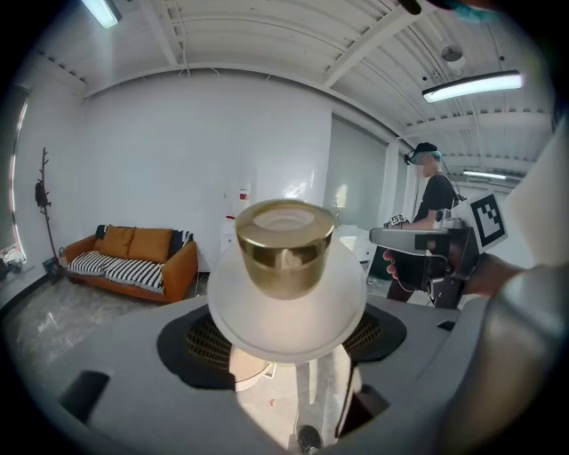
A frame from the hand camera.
- Which is further into the scene, the spot at pixel x=340, y=144 or the spot at pixel x=196, y=225?
- Between the spot at pixel x=196, y=225 and the spot at pixel x=340, y=144, the one that lies farther from the camera is the spot at pixel x=340, y=144.
- Which is further into the scene, the spot at pixel x=250, y=104 or the spot at pixel x=180, y=285?
- Between the spot at pixel x=180, y=285 and the spot at pixel x=250, y=104, the one that lies farther from the camera is the spot at pixel x=250, y=104.
- Which is further into the scene, the spot at pixel x=172, y=159 or the spot at pixel x=353, y=116?
- Between the spot at pixel x=353, y=116 and the spot at pixel x=172, y=159, the one that lies farther from the camera is the spot at pixel x=353, y=116.
- Distance of the spot at pixel x=313, y=195 from the lens? In m, please.
- From where the picture was taken, the spot at pixel x=313, y=195 is about 1.80 m away.
